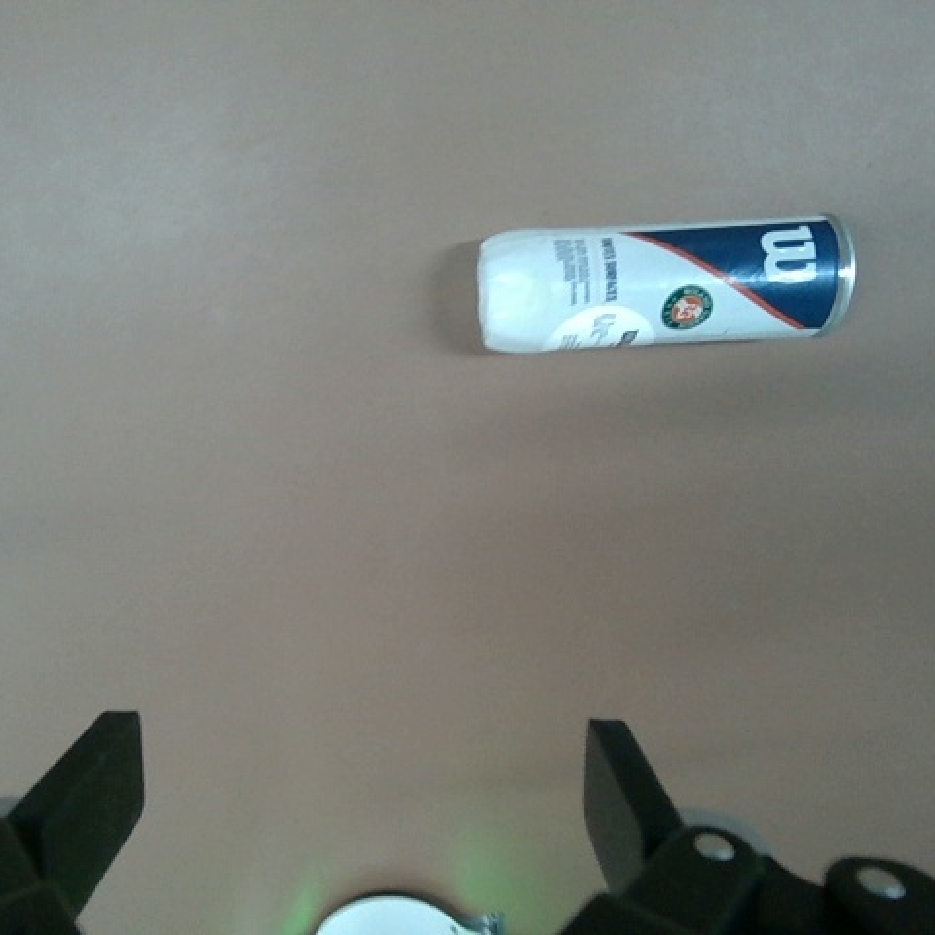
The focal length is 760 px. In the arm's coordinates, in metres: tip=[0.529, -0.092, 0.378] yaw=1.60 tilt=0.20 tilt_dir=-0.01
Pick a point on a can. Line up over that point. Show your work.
Can: pixel (729, 281)
Where the gripper would land: (401, 410)
Offset right in the picture ≈ 0.195 m
Offset up in the picture ≈ 0.087 m
Picture right, in the arm's axes = (cos(yaw), sin(yaw)) = (cos(1.60), sin(1.60)) = (-0.029, 1.000)
Picture up, in the arm's axes = (-sin(yaw), cos(yaw)) = (-1.000, -0.029)
Move = offset right × picture right + offset up × picture up = 0.195 × (-0.029, 1.000) + 0.087 × (-1.000, -0.029) = (-0.093, 0.192) m
New position = tip + move = (0.529, -0.092) + (-0.093, 0.192) = (0.436, 0.100) m
Length of the move = √((-0.093)² + 0.192²) = 0.213 m
Lined up already (within 0.02 m)? 0.213 ≥ 0.02, so no
